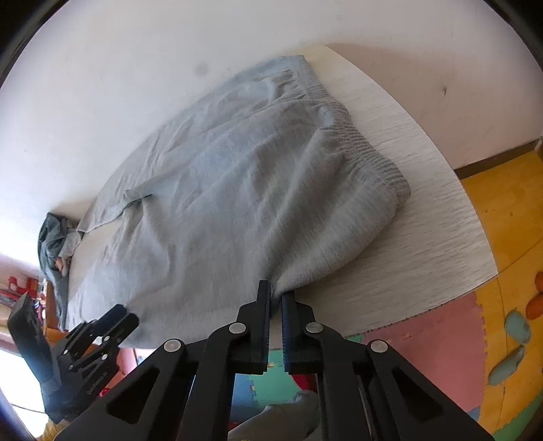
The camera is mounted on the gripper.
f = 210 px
Q: Estimate the distance between the camera and the bench near <424, 217>.
1. 20.7 cm
2. 78.6 cm
3. 40.4 cm
4. 10.6 cm
A: 4.
Q: What depth does the camera see the grey trousers near <238, 190> at?
1. 16.6 cm
2. 8.6 cm
A: 1.
Q: Which of these is closer to the viewer: the surface at <414, 281> or the surface at <216, 278>?
1. the surface at <414, 281>
2. the surface at <216, 278>
A: 1.
